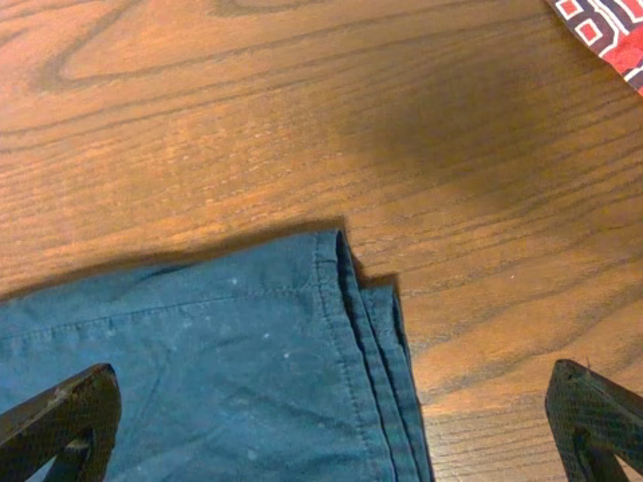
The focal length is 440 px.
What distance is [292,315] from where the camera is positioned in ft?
0.770

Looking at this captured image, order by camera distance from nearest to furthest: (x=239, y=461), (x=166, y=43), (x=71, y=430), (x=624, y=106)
(x=71, y=430), (x=624, y=106), (x=239, y=461), (x=166, y=43)

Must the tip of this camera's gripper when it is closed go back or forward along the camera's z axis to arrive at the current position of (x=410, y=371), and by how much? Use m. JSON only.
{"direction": "forward", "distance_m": 0.124}

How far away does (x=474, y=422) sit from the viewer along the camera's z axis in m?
0.209

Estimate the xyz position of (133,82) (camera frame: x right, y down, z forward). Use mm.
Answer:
(-121, -102, 280)

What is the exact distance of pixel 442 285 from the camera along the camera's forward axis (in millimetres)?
220

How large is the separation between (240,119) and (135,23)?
10.6 cm

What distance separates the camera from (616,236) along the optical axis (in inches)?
7.99

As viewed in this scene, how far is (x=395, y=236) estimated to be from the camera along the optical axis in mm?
229

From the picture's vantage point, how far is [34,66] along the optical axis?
11.85 inches

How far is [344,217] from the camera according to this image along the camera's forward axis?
23.7 cm

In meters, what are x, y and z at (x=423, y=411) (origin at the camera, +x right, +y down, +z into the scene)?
(0.051, 0.085, 0.215)

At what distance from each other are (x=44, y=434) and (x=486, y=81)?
23.5 cm

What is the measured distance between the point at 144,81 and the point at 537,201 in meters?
0.245

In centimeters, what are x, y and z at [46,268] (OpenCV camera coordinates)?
(-17.6, 1.8, 28.0)

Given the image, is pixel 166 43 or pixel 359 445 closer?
pixel 359 445

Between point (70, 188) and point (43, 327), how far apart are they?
0.293 feet

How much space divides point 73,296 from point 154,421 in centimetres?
9.1

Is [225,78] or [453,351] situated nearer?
[453,351]

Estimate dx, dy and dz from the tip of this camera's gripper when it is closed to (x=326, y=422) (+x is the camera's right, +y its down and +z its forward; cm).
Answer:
(0.1, 5.9, 13.0)

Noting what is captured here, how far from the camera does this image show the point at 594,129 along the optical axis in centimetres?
21.1

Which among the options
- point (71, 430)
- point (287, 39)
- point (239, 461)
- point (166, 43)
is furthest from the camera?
point (166, 43)

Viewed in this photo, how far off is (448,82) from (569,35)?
0.064 m

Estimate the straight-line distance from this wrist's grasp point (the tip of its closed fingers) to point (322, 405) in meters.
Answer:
0.140

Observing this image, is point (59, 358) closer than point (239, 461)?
No

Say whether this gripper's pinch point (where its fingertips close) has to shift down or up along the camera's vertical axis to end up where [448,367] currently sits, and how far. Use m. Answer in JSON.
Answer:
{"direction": "down", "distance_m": 0.029}

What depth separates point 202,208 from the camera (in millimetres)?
258
